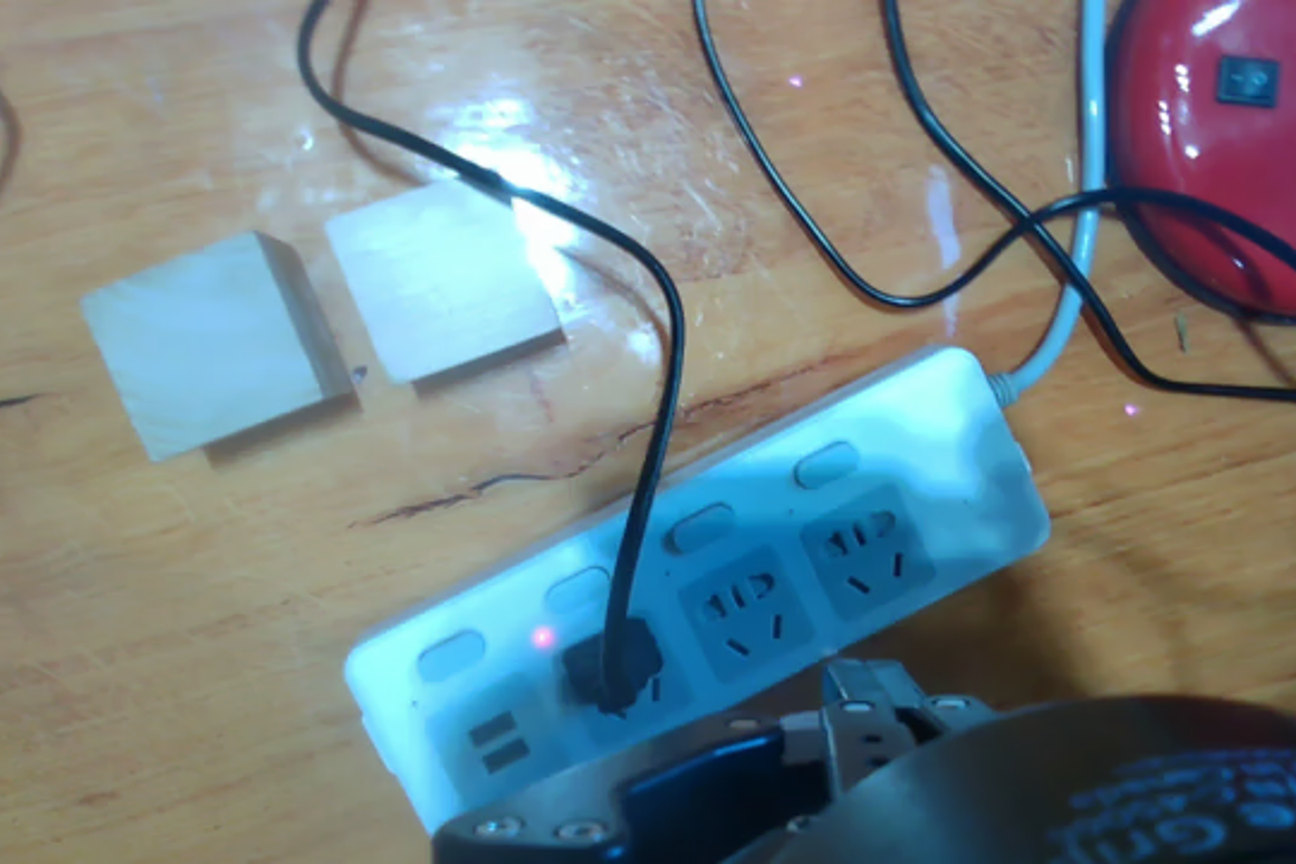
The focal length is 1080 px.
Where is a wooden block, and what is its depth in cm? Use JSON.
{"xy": [210, 325], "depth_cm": 28.7}
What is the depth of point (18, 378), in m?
0.331
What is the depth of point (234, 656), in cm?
34.3
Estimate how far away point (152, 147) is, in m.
0.331
